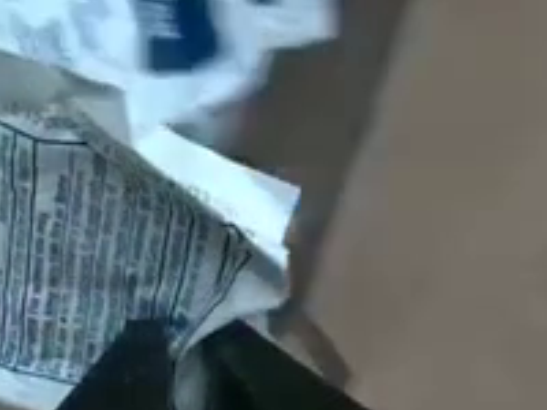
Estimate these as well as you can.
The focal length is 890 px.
**Question:** Estimate how far from the lens the spot at pixel (447, 236) is. (Unit: meters) Leave out the unit.
**Answer:** 0.199

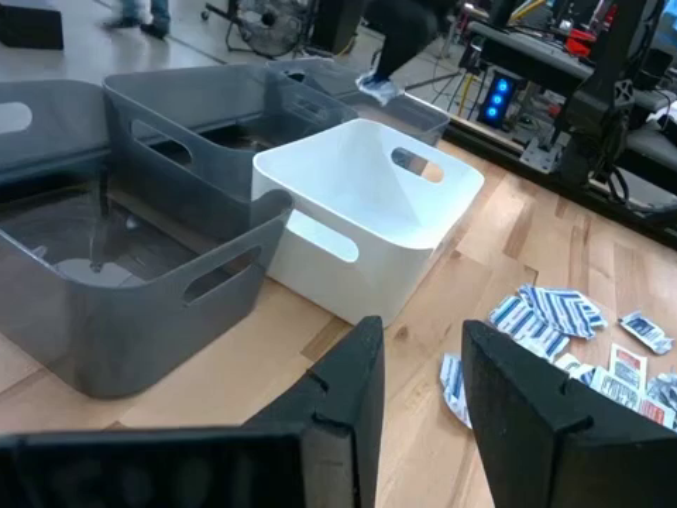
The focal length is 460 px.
**Question:** Estimate how far from the lens the spot at pixel (391, 107) is. (Unit: meters) Leave out the unit.
**Answer:** 0.585

